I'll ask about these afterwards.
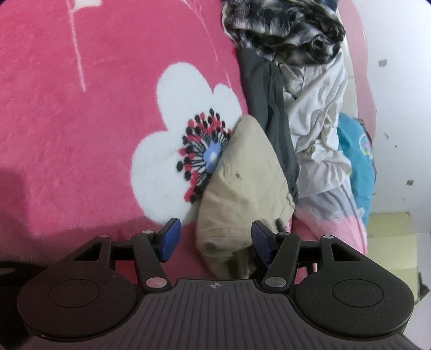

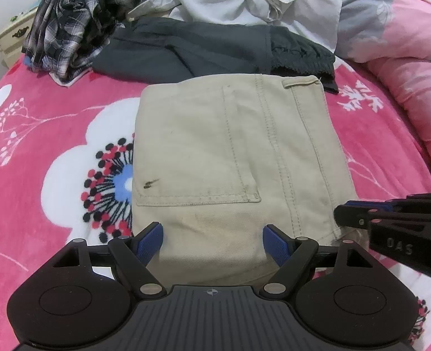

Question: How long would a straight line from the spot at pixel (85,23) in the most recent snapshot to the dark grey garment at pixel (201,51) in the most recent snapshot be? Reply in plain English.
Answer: From the spot at pixel (85,23) in the most recent snapshot to the dark grey garment at pixel (201,51) in the most recent snapshot it is 22.0 cm.

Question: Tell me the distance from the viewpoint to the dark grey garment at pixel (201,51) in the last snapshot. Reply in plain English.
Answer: The dark grey garment at pixel (201,51) in the last snapshot sits 25.1 cm from the camera.

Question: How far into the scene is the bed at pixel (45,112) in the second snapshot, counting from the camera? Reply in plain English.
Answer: The distance from the camera to the bed at pixel (45,112) in the second snapshot is 24.2 cm.

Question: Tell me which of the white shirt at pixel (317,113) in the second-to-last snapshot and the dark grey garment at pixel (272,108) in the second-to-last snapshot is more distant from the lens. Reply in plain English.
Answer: Measured from the camera, the farther of the white shirt at pixel (317,113) in the second-to-last snapshot and the dark grey garment at pixel (272,108) in the second-to-last snapshot is the white shirt.

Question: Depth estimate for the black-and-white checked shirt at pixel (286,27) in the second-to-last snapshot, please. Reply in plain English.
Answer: Measured from the camera, the black-and-white checked shirt at pixel (286,27) in the second-to-last snapshot is 30.9 cm away.

